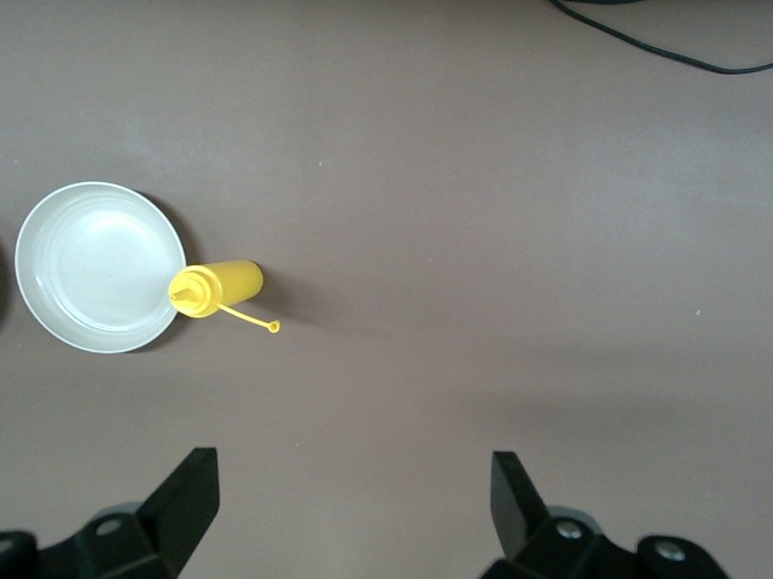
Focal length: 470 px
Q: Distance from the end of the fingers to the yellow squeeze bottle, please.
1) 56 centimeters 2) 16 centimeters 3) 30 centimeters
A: 3
